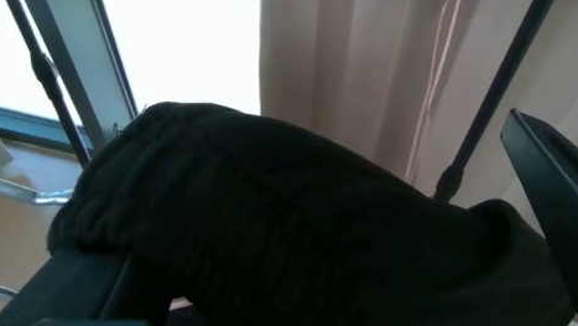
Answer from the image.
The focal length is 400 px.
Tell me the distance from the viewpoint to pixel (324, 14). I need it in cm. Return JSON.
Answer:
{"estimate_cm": 81.0}
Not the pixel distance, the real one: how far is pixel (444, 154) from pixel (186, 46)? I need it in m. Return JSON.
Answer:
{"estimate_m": 0.810}
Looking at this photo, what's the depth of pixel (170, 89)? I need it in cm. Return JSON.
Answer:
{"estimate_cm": 138.0}
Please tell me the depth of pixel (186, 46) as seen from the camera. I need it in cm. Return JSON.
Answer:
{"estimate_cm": 121.6}
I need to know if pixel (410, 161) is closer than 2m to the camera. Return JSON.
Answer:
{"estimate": true}
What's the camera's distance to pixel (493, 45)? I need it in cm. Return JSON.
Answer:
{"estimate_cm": 68.7}
